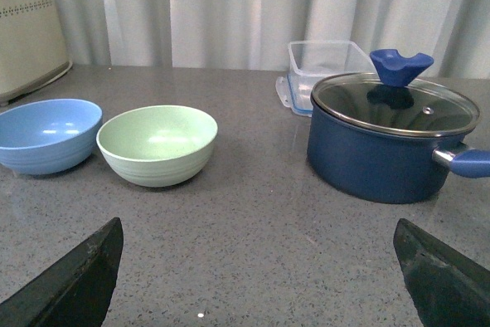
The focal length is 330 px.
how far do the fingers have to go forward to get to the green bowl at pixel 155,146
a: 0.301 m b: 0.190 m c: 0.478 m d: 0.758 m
a
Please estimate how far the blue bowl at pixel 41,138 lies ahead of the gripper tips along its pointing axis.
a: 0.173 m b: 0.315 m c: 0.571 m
b
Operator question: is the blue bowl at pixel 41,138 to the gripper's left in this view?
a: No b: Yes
b
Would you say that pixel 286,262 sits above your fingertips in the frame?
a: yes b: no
b
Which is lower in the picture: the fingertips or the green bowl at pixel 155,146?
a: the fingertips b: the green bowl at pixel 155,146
a
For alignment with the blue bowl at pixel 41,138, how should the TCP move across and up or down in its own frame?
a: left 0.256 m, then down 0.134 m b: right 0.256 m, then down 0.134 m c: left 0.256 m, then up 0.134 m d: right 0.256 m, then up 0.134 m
a
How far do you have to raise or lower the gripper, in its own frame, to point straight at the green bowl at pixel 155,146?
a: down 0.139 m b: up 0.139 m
a
